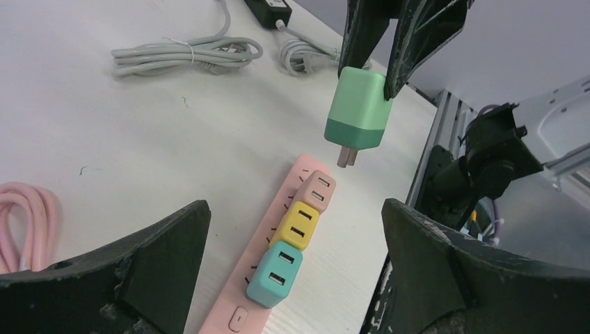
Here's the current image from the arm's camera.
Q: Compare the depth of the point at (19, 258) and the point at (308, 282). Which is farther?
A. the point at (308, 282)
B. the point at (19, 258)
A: A. the point at (308, 282)
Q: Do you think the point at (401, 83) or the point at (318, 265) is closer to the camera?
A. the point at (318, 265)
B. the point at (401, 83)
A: B. the point at (401, 83)
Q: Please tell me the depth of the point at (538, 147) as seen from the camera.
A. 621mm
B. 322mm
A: B. 322mm
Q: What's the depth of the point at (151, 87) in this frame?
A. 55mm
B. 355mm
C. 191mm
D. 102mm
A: B. 355mm
